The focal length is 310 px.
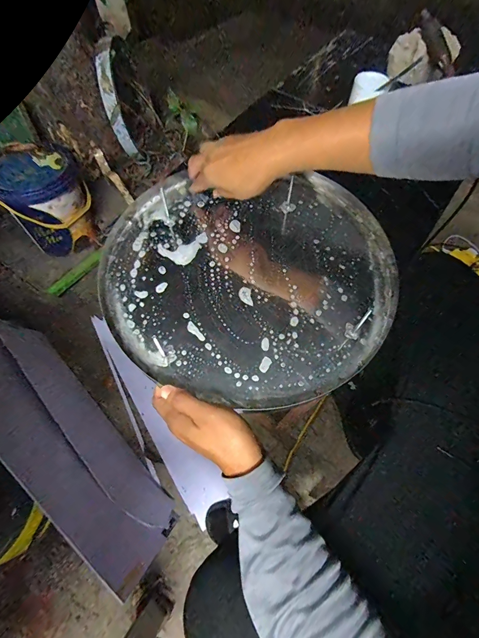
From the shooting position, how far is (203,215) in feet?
1.62

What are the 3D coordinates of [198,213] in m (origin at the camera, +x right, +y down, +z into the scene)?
(-0.065, -0.167, 0.494)

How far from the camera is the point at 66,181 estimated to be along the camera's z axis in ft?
2.84

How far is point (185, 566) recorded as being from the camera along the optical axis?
0.79 m

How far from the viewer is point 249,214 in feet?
1.63

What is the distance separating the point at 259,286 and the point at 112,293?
7.98 inches

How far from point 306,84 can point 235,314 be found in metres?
0.68

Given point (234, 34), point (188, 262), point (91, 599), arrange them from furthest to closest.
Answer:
point (234, 34), point (91, 599), point (188, 262)

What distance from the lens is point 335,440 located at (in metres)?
0.93

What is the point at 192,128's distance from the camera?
1234 mm

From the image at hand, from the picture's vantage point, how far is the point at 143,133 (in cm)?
114.9

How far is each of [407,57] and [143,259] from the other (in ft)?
2.16

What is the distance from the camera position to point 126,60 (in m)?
1.05

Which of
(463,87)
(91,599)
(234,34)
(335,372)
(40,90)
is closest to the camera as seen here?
(463,87)

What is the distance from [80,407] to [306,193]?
0.79m

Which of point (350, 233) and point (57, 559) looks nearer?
point (350, 233)

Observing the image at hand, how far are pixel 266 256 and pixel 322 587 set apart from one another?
0.38m

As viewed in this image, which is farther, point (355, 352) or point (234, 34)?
point (234, 34)

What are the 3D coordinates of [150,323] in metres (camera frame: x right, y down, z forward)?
(-0.118, 0.006, 0.411)

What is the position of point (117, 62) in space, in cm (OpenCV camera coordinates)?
(-40.4, -85.4, 103.2)

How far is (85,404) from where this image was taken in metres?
0.89

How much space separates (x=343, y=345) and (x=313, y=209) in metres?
0.23

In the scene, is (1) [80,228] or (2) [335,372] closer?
(2) [335,372]
